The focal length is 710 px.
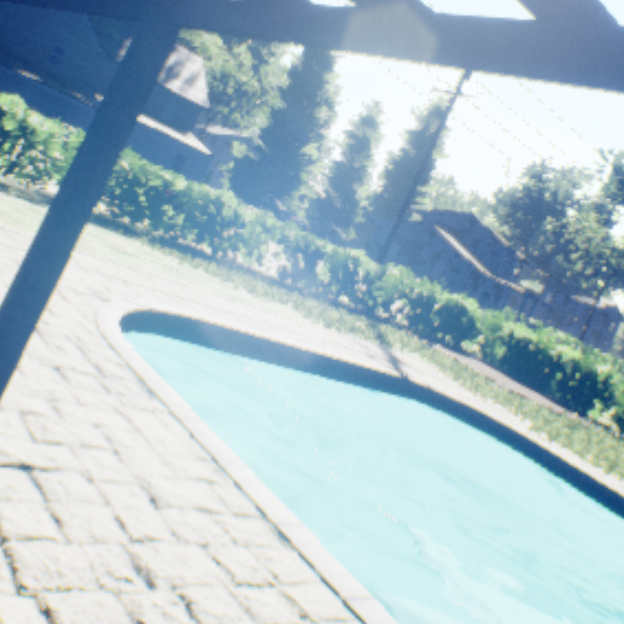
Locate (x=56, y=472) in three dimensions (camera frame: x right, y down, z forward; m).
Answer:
(-1.70, 1.01, 5.11)

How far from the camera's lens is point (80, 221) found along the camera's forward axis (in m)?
3.71

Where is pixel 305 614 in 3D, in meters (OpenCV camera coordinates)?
(-0.03, 1.81, 4.91)

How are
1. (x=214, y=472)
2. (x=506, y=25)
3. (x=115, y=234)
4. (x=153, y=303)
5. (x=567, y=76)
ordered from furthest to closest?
(x=115, y=234)
(x=153, y=303)
(x=214, y=472)
(x=506, y=25)
(x=567, y=76)

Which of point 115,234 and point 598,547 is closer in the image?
point 598,547

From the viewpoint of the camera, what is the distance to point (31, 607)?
382cm

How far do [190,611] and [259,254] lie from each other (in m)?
17.8

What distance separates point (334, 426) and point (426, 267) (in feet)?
181

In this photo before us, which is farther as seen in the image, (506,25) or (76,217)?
(76,217)

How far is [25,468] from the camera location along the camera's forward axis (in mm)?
4984

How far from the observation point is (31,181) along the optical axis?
17.3 m

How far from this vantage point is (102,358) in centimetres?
778

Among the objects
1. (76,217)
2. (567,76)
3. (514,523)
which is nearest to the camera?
(567,76)

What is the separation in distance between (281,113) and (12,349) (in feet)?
163

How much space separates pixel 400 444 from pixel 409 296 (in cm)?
1131

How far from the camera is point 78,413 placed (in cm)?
618

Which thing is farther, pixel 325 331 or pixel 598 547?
pixel 325 331

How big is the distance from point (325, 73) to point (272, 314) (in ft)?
133

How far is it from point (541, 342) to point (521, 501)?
1310cm

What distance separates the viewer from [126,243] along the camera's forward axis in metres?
16.1

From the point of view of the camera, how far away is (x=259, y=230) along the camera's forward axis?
22303mm

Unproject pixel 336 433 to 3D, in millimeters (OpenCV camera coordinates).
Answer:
(500, 2255, 14863)

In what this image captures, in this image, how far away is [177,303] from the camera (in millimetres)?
12281
